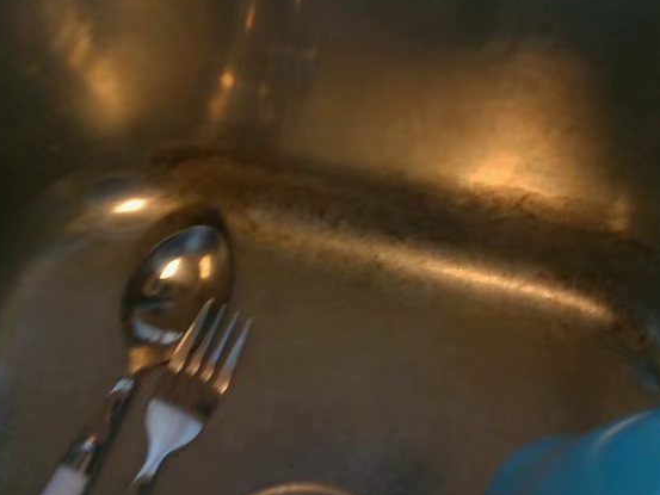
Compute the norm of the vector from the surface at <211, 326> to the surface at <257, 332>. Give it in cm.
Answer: Around 2.1 centimetres, point to point.
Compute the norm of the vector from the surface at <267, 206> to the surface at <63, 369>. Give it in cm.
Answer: Around 12.0 centimetres, point to point.
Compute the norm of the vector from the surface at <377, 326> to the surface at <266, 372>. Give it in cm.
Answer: Around 5.6 centimetres, point to point.
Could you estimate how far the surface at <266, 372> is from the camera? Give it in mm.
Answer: 328 millimetres or so.
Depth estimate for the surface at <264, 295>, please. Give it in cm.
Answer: The depth is 33.9 centimetres.
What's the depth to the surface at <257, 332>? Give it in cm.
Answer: It's roughly 33.3 centimetres from the lens.
